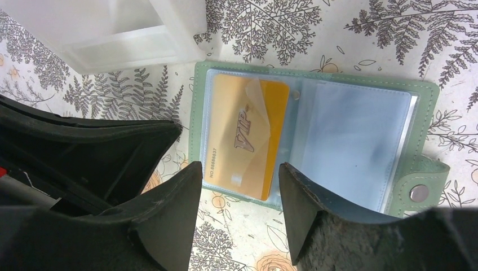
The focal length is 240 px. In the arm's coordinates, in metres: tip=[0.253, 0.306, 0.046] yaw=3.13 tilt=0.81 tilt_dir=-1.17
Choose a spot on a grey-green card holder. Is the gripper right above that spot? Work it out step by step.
Grey-green card holder: pixel (429, 96)
Going straight down, the gripper lands at: (256, 157)
Offset right in the picture ≈ 0.104 m
Offset up in the picture ≈ 0.043 m
Picture right, in the arm's axes = (cos(yaw), sin(yaw)) = (cos(3.13), sin(3.13)) = (-1.000, 0.012)
Picture up, in the arm's axes = (-sin(yaw), cos(yaw)) = (-0.012, -1.000)
Move = offset right × picture right + offset up × picture up = 0.104 × (-1.000, 0.012) + 0.043 × (-0.012, -1.000) = (-0.105, -0.042) m
Goal = tip + move = (0.253, 0.306) + (-0.105, -0.042) = (0.148, 0.264) m
Distance to move = √((-0.105)² + (-0.042)²) = 0.113 m
Lined up (within 0.02 m)? 0.113 ≥ 0.02, so no
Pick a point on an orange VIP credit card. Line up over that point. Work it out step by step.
Orange VIP credit card: pixel (243, 135)
Going straight down, the gripper lands at: (256, 157)
Offset right in the picture ≈ -0.010 m
Offset up in the picture ≈ 0.016 m
Picture right, in the arm's axes = (cos(yaw), sin(yaw)) = (cos(3.13), sin(3.13)) = (-1.000, 0.012)
Picture up, in the arm's axes = (-sin(yaw), cos(yaw)) = (-0.012, -1.000)
Move = offset right × picture right + offset up × picture up = -0.010 × (-1.000, 0.012) + 0.016 × (-0.012, -1.000) = (0.010, -0.016) m
Goal = tip + move = (0.253, 0.306) + (0.010, -0.016) = (0.263, 0.290) m
Distance to move = √(0.010² + (-0.016)²) = 0.019 m
Lined up before moving (within 0.02 m)? 0.019 < 0.02, so yes
